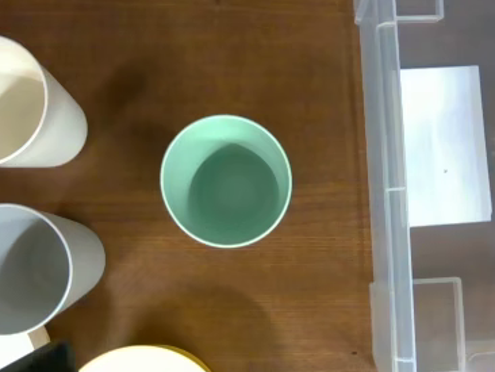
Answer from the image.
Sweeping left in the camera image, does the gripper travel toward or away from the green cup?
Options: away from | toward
toward
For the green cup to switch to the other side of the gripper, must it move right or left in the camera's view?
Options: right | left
right
